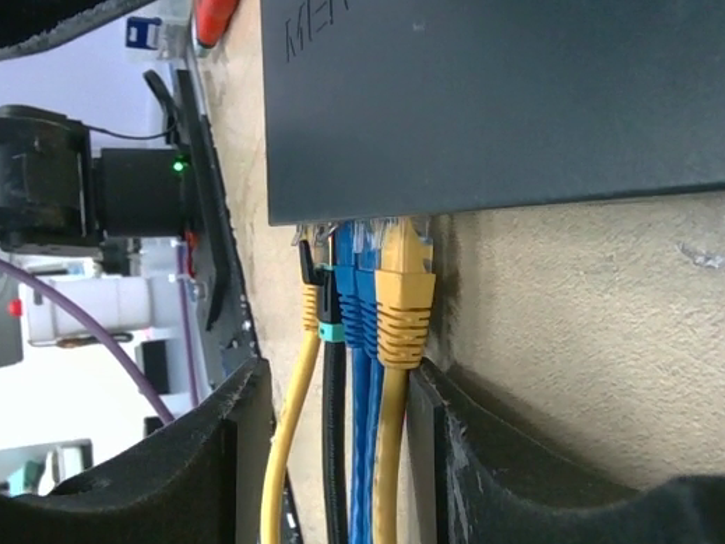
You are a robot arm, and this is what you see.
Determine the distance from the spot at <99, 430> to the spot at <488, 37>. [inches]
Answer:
105 in.
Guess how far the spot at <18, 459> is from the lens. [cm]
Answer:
236 cm.
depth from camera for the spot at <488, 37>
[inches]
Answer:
3 in.
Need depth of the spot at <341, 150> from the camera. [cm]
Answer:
14 cm.
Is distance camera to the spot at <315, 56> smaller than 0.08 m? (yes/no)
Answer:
No.
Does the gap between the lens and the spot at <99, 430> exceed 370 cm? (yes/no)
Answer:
No.
